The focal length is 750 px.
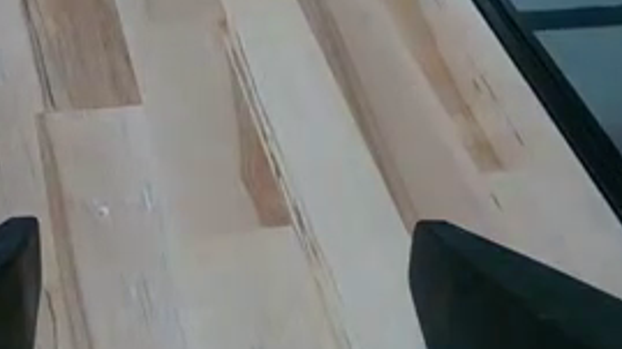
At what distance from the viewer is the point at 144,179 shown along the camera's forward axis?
0.278 m

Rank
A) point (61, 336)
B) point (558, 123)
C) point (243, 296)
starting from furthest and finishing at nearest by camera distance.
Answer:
1. point (558, 123)
2. point (243, 296)
3. point (61, 336)

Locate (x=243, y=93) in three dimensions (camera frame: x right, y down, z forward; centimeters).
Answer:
(-2.9, -3.4, 31.9)

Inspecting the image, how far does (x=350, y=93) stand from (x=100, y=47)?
0.111 meters

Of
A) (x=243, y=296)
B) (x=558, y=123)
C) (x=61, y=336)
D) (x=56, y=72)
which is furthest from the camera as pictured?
(x=558, y=123)

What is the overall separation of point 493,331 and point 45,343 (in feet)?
0.583

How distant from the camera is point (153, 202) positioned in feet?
0.898

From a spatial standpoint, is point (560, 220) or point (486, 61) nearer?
point (560, 220)

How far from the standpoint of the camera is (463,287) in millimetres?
97

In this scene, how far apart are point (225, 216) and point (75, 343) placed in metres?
0.074

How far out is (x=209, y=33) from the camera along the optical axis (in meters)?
0.334

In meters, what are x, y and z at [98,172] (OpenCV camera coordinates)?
(-0.080, -0.001, 0.274)

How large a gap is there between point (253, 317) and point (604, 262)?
0.147 metres

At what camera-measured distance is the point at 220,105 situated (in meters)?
0.311

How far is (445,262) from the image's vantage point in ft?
0.334

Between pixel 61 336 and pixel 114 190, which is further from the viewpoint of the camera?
pixel 114 190

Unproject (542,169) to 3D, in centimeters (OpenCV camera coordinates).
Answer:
(9.5, -0.2, 34.2)

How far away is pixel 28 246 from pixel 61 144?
19.4cm

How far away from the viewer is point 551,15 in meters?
1.928

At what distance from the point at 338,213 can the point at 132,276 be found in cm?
8.5

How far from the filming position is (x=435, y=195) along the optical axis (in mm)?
316

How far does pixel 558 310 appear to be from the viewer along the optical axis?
0.083 meters

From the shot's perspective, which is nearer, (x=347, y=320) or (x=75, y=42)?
(x=347, y=320)
